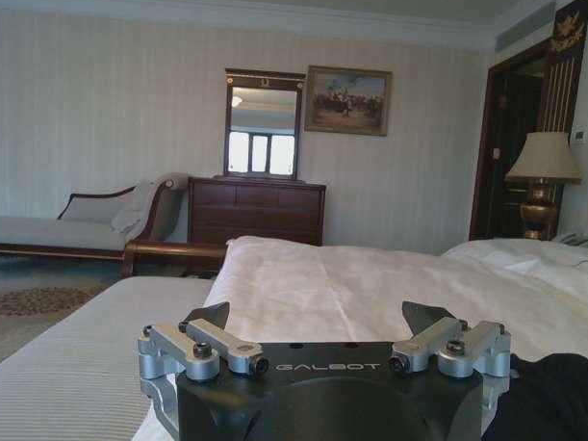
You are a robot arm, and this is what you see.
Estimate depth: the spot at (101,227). About 315.0 centimetres.
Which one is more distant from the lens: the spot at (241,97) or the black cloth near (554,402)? The spot at (241,97).
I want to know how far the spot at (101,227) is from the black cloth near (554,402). About 331.5 centimetres.
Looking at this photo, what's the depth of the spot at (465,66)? About 364.7 centimetres.
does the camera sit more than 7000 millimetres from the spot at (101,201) No.
